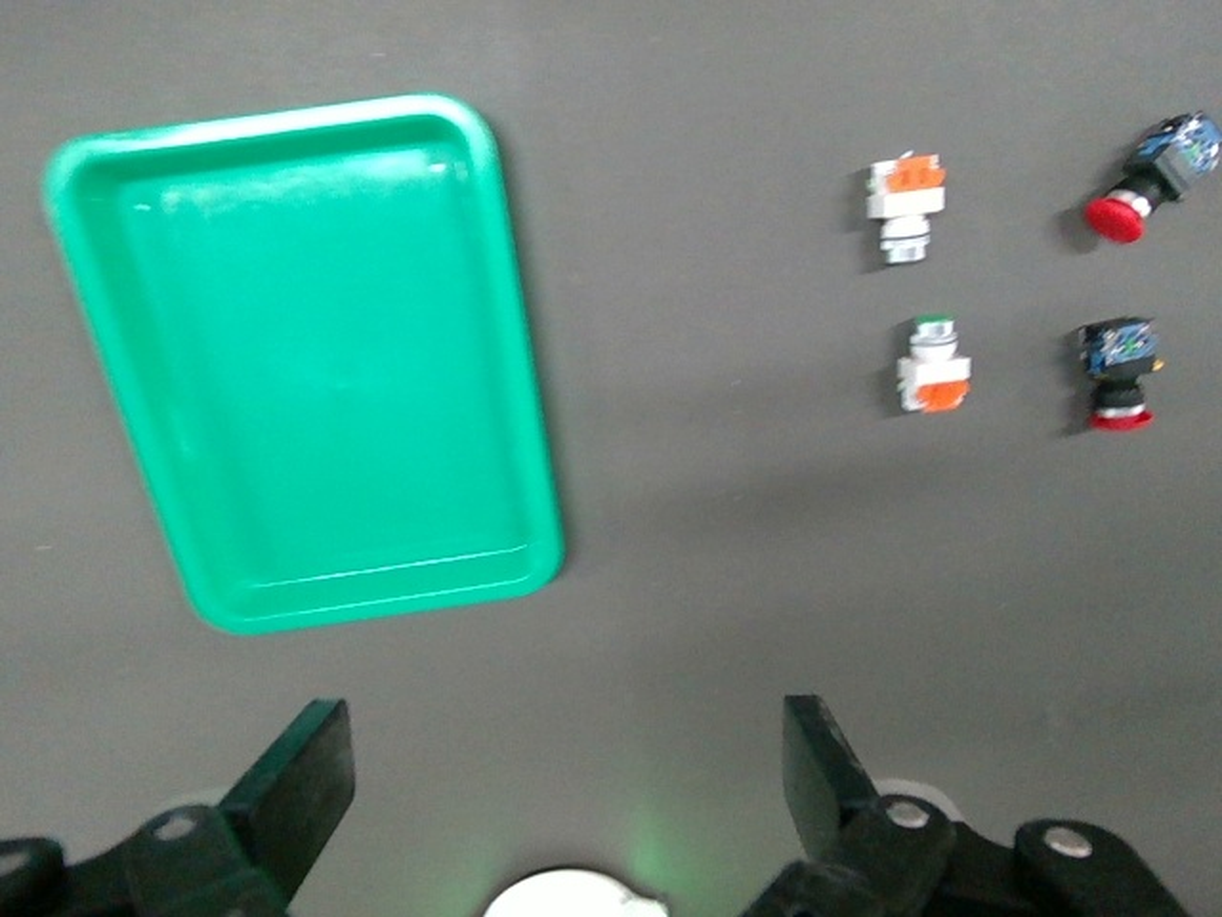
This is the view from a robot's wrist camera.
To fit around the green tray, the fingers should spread 265 millimetres.
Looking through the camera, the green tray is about 481 millimetres away.
